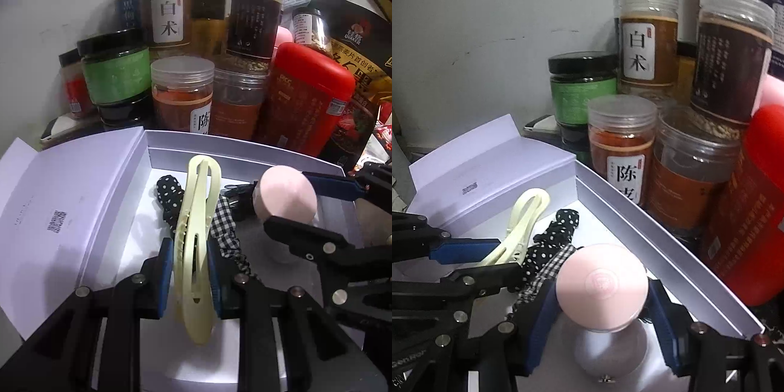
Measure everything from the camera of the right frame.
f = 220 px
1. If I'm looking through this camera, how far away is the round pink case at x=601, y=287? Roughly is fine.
Roughly 0.11 metres from the viewpoint.
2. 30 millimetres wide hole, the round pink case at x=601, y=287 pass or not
no
